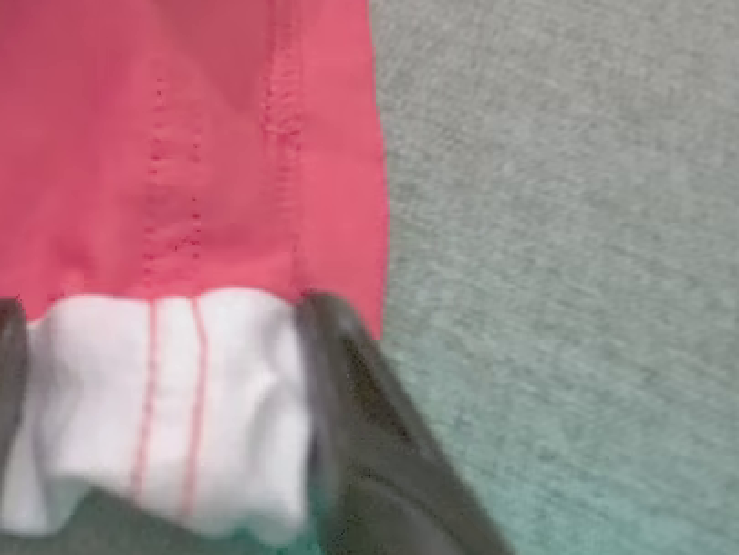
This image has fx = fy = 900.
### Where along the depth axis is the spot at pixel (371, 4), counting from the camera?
Roughly 159 mm

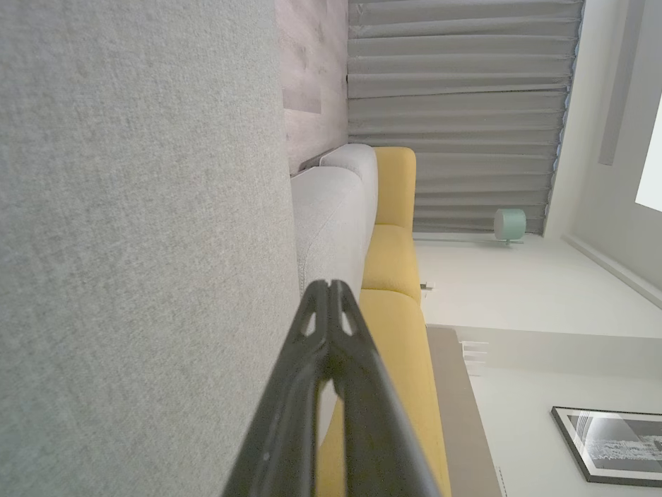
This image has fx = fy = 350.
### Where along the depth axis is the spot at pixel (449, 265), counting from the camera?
Roughly 2832 mm

